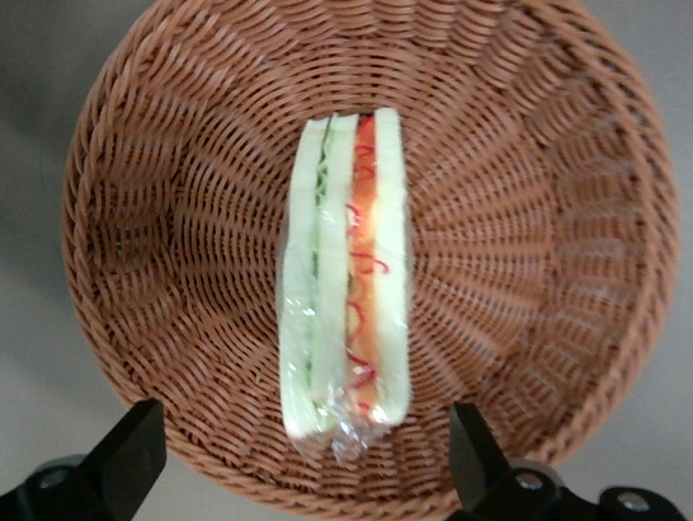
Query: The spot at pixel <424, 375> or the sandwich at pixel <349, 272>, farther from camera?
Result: spot at pixel <424, 375>
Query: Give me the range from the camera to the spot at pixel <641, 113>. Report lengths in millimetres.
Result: 211
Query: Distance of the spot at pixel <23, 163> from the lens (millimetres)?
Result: 295
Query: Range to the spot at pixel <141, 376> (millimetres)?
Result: 274
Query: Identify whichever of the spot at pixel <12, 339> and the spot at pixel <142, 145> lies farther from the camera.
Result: spot at pixel <12, 339>
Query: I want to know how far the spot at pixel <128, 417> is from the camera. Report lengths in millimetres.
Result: 143
